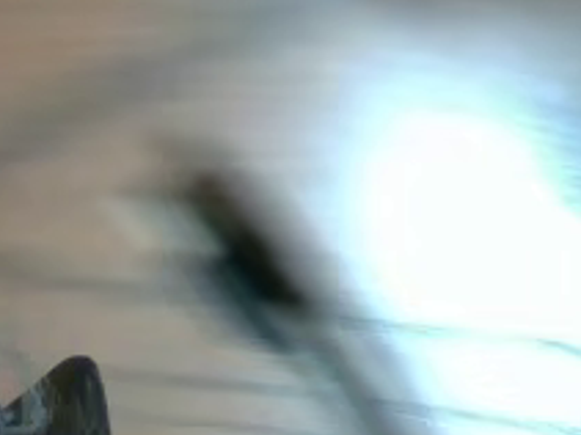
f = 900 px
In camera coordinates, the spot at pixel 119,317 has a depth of 17.9 cm.
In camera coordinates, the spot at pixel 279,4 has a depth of 13.6 cm.
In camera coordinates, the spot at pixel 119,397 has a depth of 19.0 cm.
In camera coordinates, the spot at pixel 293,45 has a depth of 13.9 cm.
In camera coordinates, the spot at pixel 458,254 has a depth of 14.8 cm.
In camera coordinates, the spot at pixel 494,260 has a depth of 14.6 cm.
